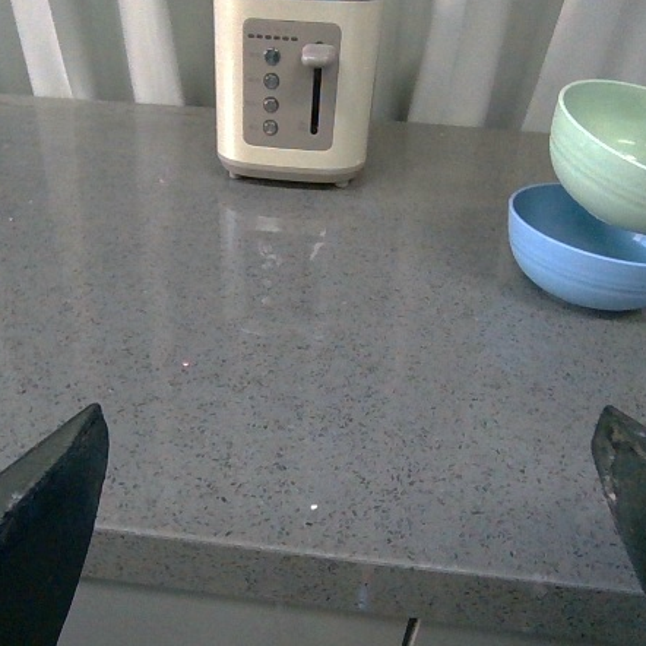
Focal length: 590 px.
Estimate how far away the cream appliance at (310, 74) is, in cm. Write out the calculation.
Real span ≈ 14.2 cm
Endpoints: (215, 67), (373, 79)
Span in the image = √((373 - 215)² + (79 - 67)²) = 158 px
Depth = focal length · real span / span in the image = 590 · 14.2 / 158 = 53.0 cm
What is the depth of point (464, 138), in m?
0.750
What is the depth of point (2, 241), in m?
0.467
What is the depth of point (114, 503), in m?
0.260
